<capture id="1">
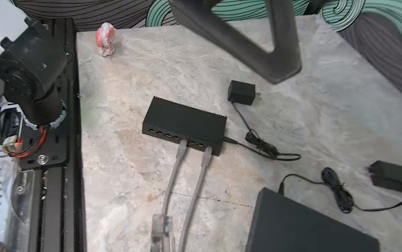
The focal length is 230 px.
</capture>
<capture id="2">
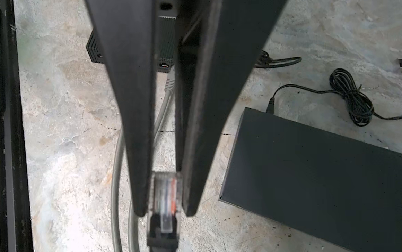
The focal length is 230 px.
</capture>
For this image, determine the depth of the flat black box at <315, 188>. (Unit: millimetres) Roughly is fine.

247

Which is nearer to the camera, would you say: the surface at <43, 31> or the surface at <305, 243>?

surface at <305, 243>

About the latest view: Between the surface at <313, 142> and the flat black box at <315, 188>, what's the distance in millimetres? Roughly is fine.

46

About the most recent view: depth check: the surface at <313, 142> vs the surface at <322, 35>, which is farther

surface at <322, 35>

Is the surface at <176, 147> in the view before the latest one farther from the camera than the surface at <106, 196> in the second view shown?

yes

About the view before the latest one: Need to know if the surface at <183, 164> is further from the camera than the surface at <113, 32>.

no

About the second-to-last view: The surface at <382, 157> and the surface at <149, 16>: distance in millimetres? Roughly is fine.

603

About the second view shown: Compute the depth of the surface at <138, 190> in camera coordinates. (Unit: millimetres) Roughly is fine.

71

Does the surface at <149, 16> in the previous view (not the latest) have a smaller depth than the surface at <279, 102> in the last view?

no

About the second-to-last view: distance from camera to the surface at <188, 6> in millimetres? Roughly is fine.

133

